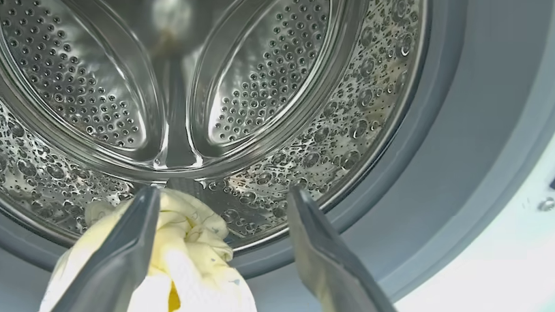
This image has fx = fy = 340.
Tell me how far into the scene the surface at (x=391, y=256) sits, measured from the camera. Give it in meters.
About 0.205 m.

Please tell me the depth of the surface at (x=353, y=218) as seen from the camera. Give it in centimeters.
About 23.0 cm.

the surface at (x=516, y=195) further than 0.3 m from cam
No.

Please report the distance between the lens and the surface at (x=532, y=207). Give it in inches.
About 7.9 in.

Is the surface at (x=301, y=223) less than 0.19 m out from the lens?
Yes.

